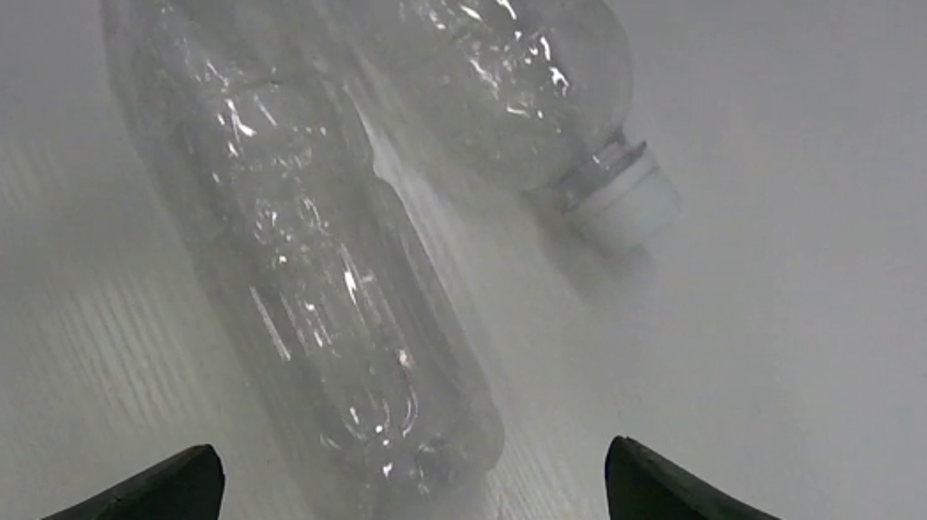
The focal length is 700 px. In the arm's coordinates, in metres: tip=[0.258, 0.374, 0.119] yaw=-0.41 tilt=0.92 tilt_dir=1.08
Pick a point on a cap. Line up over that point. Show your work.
Cap: at (639, 202)
Spot straight below the gripper: (401, 443)
Gap right in the picture ≈ 0.070 m
Gap up in the picture ≈ 0.069 m
Picture right, in the arm's axes = (cos(yaw), sin(yaw)) = (cos(-0.41), sin(-0.41)) = (0.917, -0.399)
Picture up, in the arm's axes = (-sin(yaw), cos(yaw)) = (0.399, 0.917)
Move = gap right × picture right + gap up × picture up = 0.070 × (0.917, -0.399) + 0.069 × (0.399, 0.917) = (0.092, 0.035) m
Target = tip + move = (0.258, 0.374) + (0.092, 0.035) = (0.350, 0.409) m
Distance to move = √(0.092² + 0.035²) = 0.098 m
Already lined up (within 0.02 m)? 0.098 ≥ 0.02, so no
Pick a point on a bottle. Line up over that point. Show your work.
Bottle: at (490, 32)
Spot straight below the gripper: (401, 443)
Gap right in the picture ≈ 0.025 m
Gap up in the picture ≈ 0.112 m
Picture right, in the arm's axes = (cos(yaw), sin(yaw)) = (cos(-0.41), sin(-0.41)) = (0.917, -0.399)
Picture up, in the arm's axes = (-sin(yaw), cos(yaw)) = (0.399, 0.917)
Move = gap right × picture right + gap up × picture up = 0.025 × (0.917, -0.399) + 0.112 × (0.399, 0.917) = (0.068, 0.093) m
Target = tip + move = (0.258, 0.374) + (0.068, 0.093) = (0.326, 0.467) m
Distance to move = √(0.068² + 0.093²) = 0.115 m
Already lined up (within 0.02 m)? 0.115 ≥ 0.02, so no
